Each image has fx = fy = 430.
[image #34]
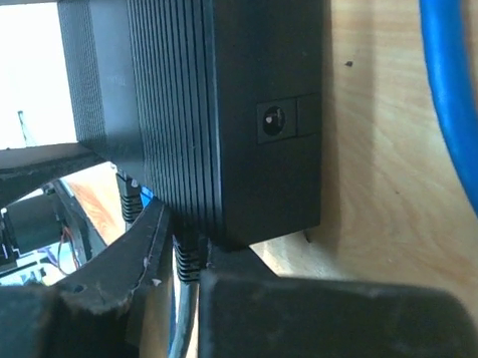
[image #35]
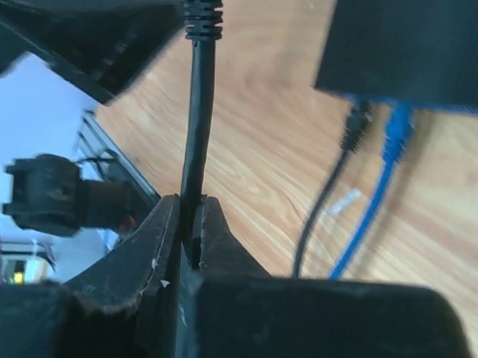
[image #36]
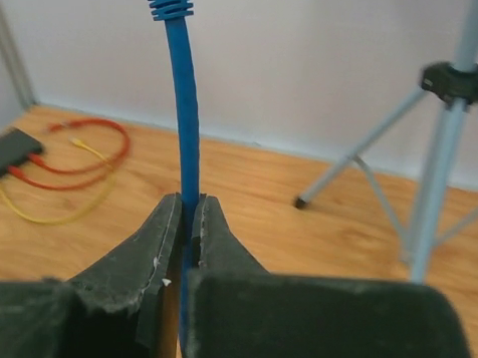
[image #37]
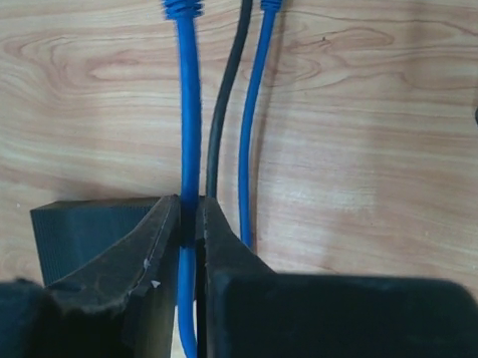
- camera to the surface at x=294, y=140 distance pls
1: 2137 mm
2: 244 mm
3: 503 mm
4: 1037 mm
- 2
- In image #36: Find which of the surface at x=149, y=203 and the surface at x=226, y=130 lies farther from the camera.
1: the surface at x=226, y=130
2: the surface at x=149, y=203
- 1
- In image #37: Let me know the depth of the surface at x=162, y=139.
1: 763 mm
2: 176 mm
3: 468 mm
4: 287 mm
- 4
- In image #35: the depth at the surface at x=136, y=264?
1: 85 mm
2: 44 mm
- 1
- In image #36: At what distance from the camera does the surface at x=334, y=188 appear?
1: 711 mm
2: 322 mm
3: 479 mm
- 1
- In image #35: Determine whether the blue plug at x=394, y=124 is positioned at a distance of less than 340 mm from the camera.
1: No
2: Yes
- 2
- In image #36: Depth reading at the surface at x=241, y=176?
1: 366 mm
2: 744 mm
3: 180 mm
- 2
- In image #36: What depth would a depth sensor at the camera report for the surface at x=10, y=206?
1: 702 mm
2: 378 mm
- 1
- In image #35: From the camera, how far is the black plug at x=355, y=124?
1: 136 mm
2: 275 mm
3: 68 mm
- 2
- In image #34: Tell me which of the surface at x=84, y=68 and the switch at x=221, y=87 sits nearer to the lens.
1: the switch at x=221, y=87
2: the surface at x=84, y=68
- 1
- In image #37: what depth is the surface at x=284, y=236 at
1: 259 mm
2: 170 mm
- 1
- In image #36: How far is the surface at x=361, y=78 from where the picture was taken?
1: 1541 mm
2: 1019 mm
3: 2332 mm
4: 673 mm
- 4
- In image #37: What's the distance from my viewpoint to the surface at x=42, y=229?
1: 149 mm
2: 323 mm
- 2
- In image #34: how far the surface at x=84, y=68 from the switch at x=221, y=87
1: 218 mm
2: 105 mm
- 2
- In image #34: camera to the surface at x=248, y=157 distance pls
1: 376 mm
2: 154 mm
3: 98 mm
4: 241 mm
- 3
